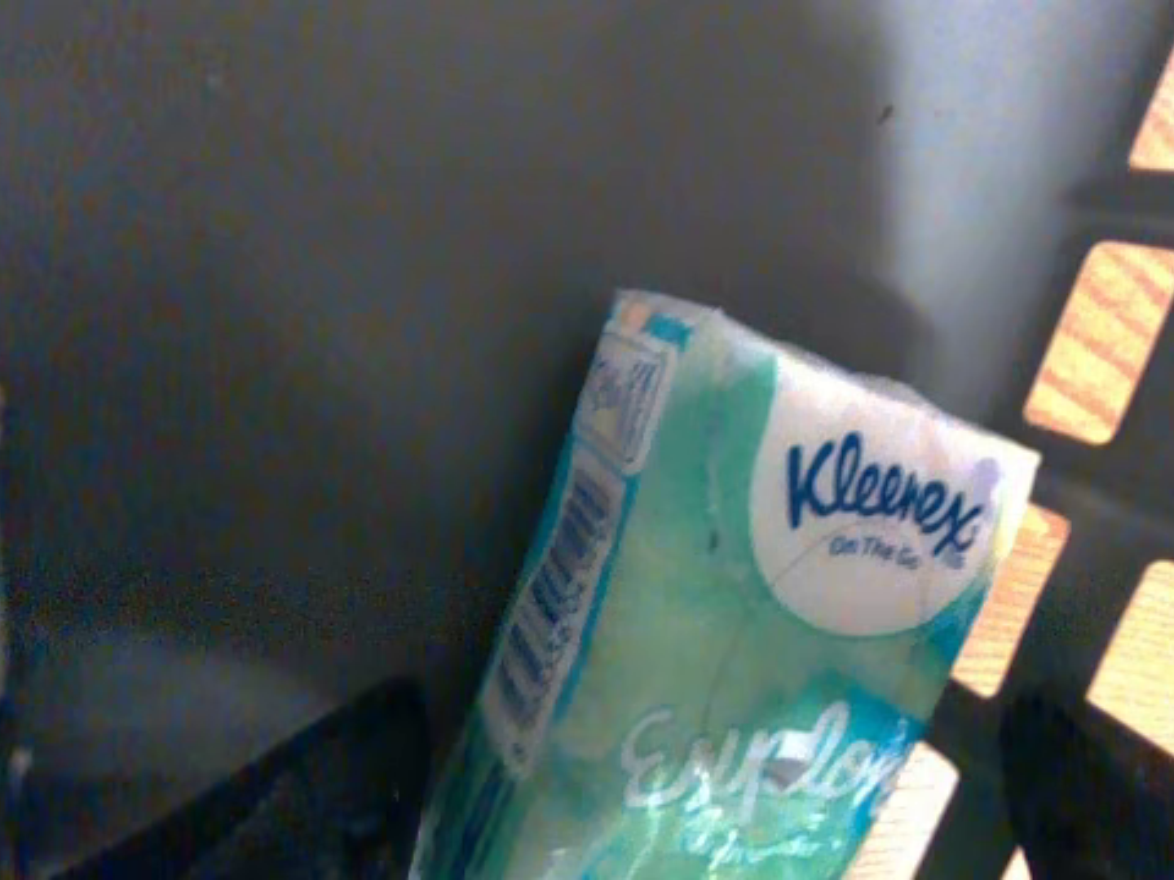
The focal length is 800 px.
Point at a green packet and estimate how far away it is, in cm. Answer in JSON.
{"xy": [774, 541], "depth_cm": 7.8}
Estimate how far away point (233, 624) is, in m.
0.082
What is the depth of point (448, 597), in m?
0.092
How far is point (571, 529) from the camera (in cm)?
8.1
